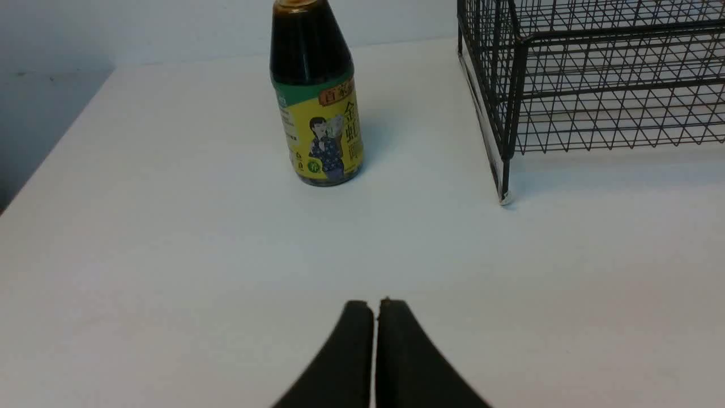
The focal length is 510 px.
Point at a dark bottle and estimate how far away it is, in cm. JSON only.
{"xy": [310, 60], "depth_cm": 31.8}
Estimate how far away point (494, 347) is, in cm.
26.8
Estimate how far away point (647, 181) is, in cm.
35.9
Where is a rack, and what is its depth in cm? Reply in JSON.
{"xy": [595, 74], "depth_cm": 46.1}
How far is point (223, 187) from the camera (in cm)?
39.0
